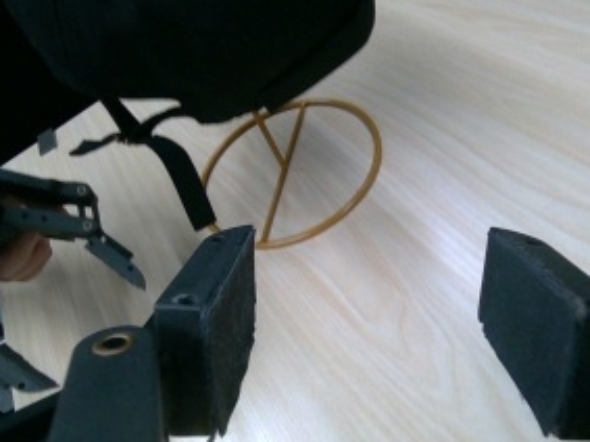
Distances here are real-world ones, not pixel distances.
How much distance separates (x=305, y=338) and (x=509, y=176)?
172 millimetres

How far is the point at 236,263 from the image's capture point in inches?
3.38

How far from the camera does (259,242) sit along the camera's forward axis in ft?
1.104

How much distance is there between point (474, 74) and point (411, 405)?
269 mm

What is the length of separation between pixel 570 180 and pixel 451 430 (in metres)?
0.172

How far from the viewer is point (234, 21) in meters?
0.208

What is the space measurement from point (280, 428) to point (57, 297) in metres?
0.239

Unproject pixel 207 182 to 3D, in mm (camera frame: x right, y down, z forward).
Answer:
(-76, -34, 406)

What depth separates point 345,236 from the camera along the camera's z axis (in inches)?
12.45

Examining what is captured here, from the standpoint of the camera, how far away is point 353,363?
0.260 metres

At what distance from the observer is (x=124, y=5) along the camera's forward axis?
0.197 meters

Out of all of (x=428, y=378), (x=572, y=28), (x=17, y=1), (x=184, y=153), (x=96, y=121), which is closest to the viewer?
(x=17, y=1)

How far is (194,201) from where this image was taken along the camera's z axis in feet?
0.978

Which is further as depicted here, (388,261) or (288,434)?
(388,261)

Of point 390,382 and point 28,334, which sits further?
point 28,334

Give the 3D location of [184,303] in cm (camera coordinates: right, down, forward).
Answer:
(-1.7, 1.3, 7.2)

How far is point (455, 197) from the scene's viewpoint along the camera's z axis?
30.1 cm
